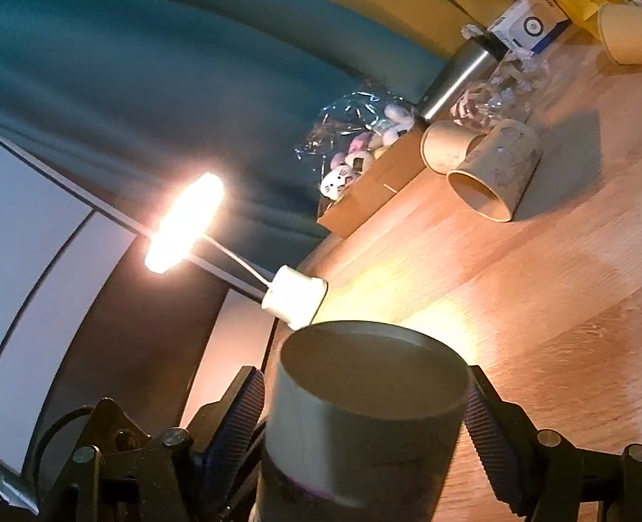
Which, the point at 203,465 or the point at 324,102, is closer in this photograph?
the point at 203,465

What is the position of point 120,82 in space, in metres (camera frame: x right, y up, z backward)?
(-0.420, 0.366, -0.531)

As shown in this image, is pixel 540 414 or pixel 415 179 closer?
pixel 540 414

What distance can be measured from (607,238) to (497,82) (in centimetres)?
23.3

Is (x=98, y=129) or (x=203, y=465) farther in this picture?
(x=98, y=129)

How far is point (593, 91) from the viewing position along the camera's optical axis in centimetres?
23.1

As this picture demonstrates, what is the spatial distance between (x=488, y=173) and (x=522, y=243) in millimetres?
67

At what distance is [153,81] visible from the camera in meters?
0.54

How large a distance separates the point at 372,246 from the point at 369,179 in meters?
0.11

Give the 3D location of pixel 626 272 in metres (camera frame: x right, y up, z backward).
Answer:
(0.193, -0.004, -0.150)

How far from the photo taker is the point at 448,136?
35.1 cm

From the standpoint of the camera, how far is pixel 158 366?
573 mm

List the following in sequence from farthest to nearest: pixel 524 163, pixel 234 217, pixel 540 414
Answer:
pixel 234 217, pixel 524 163, pixel 540 414

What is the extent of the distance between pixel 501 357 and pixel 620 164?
0.19 metres

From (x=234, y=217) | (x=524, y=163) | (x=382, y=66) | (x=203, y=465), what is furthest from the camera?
(x=234, y=217)

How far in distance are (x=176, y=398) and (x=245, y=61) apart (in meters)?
0.63

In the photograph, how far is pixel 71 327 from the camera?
0.51 m

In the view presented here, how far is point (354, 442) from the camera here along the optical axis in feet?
0.22

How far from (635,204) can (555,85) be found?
0.758 ft

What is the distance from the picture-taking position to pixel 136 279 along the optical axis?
0.63 metres

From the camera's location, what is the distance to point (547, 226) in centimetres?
23.4

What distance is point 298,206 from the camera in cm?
71.1

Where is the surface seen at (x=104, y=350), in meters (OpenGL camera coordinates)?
(-0.414, -0.159, -0.527)
